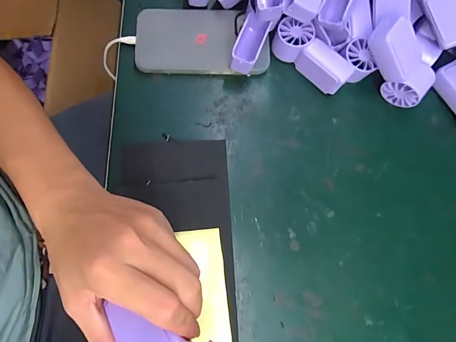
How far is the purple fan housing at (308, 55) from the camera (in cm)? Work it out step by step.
Edge pixels: (277, 26), (348, 80)
Physical size ≈ 9.9 cm
Apparent size = sqrt((348 - 277)^2 + (80 - 26)^2) = 89 px
Focal length ≈ 330 px
Distance from the camera = focal length * physical size / apparent size = 330 * 9.9 / 89 = 36.7 cm
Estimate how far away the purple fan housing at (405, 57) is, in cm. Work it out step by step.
Edge pixels: (380, 23), (418, 104)
Physical size ≈ 9.3 cm
Apparent size = sqrt((418 - 380)^2 + (104 - 23)^2) = 89 px
Distance from the camera = focal length * physical size / apparent size = 330 * 9.3 / 89 = 34.5 cm
